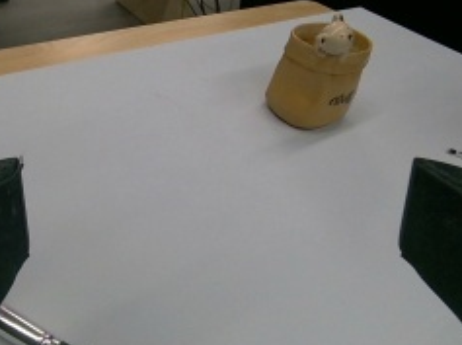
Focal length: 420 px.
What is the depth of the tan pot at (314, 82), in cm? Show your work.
Real size ≈ 7.3 cm
Edge pixels: (281, 59), (355, 91)
Size in pixels = sqrt((355 - 281)^2 + (91 - 59)^2) = 81 px
Distance = focal length * real size / size in pixels = 420 * 7.3 / 81 = 37.9 cm
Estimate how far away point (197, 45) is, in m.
0.520
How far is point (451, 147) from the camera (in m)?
0.401
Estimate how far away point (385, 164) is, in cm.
37.0
